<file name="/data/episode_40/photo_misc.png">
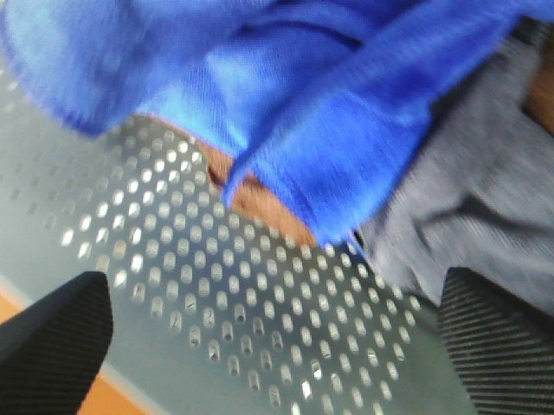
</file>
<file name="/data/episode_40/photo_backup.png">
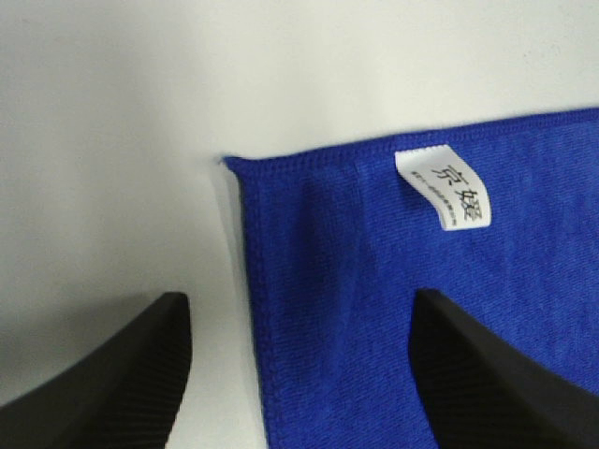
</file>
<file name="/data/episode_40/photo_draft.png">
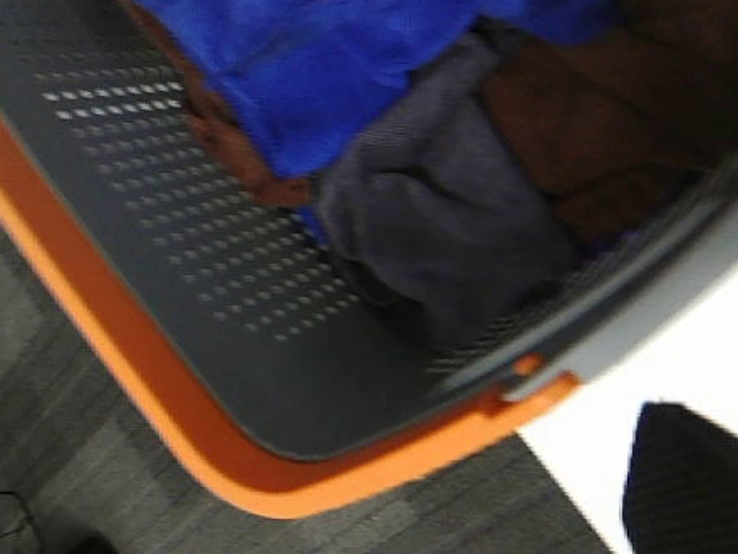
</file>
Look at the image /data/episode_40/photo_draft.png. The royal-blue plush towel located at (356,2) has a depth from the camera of 335 mm.
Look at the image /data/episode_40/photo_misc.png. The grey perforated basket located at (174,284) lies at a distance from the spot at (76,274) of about 41 mm.
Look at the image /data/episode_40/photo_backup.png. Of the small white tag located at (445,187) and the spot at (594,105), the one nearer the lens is the small white tag located at (445,187).
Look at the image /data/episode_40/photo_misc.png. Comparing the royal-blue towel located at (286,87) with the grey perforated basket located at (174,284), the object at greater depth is the grey perforated basket.
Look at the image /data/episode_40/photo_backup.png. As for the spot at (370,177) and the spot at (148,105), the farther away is the spot at (370,177).
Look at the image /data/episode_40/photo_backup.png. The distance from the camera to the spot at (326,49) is 142 mm.
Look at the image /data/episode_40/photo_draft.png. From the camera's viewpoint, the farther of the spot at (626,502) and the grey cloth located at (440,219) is the grey cloth located at (440,219).
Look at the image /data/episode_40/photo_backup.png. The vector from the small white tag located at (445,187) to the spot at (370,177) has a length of 23 mm.
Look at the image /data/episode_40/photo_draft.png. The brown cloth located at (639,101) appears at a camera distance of 339 mm.
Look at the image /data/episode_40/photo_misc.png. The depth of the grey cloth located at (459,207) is 171 mm.
